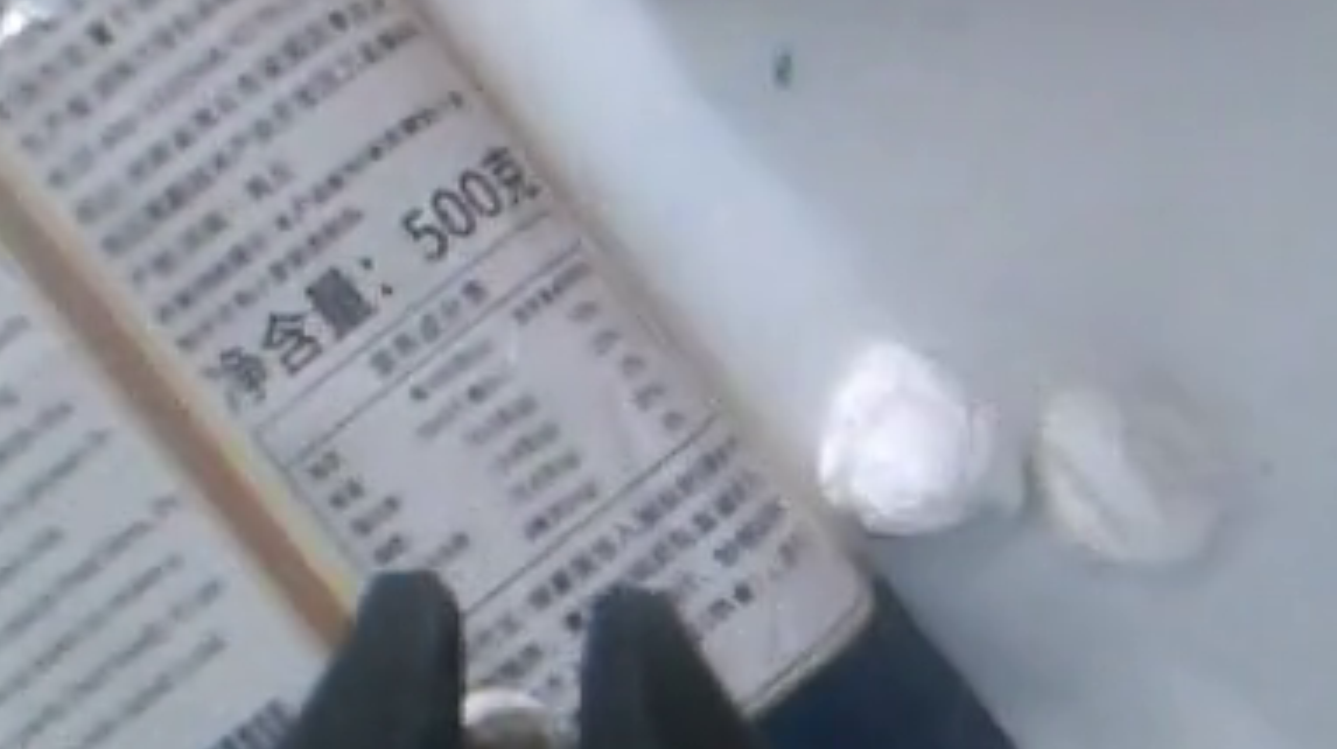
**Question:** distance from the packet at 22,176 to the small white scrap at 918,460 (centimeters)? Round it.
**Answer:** About 10 centimeters apart.

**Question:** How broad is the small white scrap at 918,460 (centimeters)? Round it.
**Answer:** Around 2 centimeters, I'd say.

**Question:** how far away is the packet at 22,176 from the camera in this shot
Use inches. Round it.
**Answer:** It's 7 inches away.

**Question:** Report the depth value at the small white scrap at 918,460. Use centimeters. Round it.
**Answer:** It's roughly 18 centimeters from the lens.

